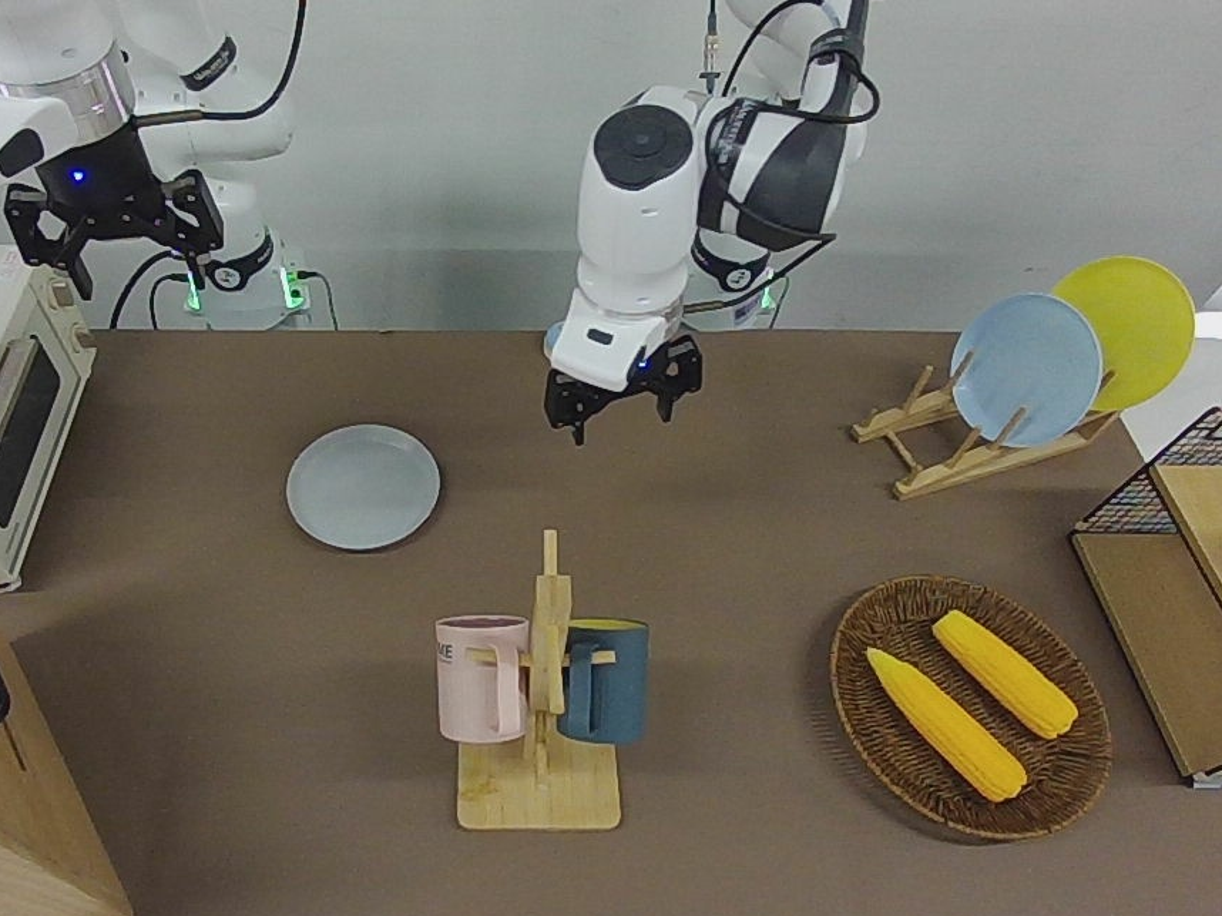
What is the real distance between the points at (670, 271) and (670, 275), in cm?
0.6
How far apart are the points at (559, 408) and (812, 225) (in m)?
0.27
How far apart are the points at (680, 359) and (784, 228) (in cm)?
19.2
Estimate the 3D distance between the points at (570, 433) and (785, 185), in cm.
32.2
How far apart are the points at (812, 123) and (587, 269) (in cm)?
19.5
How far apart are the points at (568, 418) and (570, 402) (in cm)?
1.7
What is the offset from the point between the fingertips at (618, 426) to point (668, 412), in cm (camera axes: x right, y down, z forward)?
4.8, -1.3, -1.8
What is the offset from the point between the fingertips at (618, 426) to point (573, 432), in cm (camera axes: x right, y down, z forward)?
-5.0, 0.8, -2.5
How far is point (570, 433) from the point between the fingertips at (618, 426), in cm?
6.0
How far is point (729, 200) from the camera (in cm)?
66.2
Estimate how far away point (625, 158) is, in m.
0.60
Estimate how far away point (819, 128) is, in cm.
64.0
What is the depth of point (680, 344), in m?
0.82
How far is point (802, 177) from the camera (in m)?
0.64
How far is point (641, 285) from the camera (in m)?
0.67
